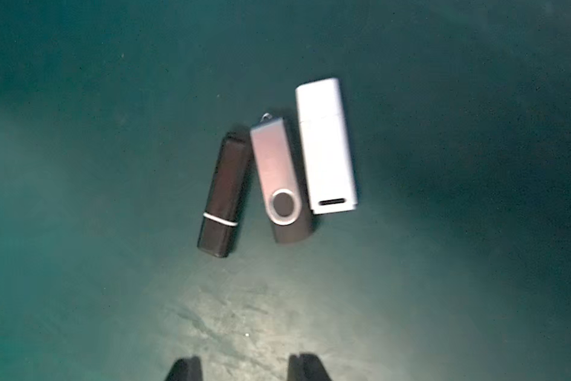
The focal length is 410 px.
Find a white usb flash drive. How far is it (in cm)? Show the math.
Location: (318, 97)
Opposite edges: (302, 150), (348, 142)
Apparent span = √((348 − 302)² + (150 − 142)²) = 47 px
True span ≈ 2.1 cm
Distance from the camera = focal length × true span ÷ apparent span = 410 × 2.1 ÷ 47 = 18.3 cm
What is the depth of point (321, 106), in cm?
18.8
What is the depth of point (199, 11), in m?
0.226
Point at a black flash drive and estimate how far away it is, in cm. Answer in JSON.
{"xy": [226, 195], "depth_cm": 20.1}
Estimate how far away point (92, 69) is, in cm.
25.1
